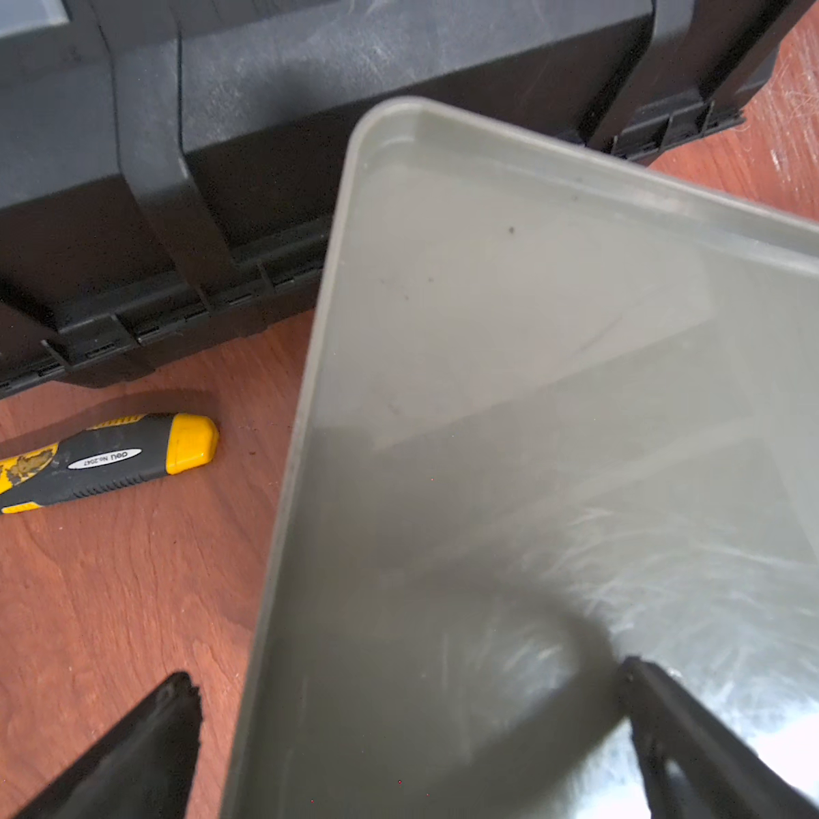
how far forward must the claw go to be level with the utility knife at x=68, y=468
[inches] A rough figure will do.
6 inches along the approach axis.
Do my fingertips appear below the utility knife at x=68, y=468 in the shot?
Yes.
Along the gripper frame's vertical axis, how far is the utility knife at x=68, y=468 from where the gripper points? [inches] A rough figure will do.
Shift 2 inches down.
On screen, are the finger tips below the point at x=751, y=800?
No.
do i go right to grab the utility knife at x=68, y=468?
No.
